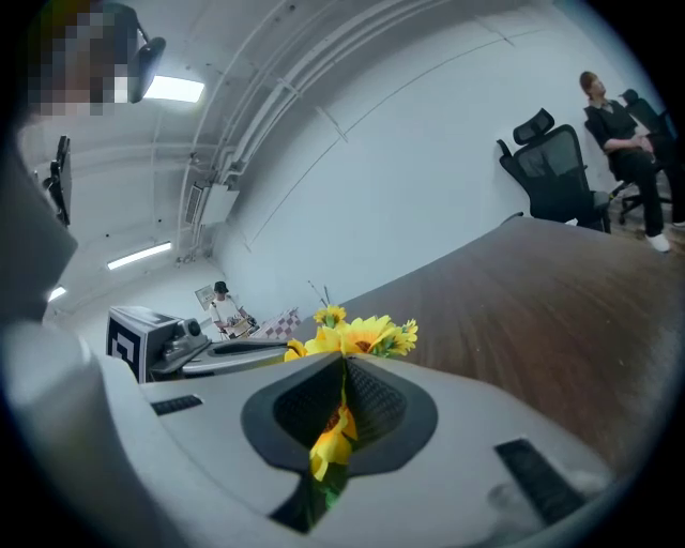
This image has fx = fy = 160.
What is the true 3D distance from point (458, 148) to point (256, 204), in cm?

Around 281.8 centimeters, point to point.

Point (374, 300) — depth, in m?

0.620 meters, roughly.

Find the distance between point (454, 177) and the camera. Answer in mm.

Depth: 1185 millimeters.

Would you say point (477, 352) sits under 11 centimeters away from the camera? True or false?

False.

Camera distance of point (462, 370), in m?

It's roughly 0.164 meters from the lens.

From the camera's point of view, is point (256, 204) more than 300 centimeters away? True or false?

False.

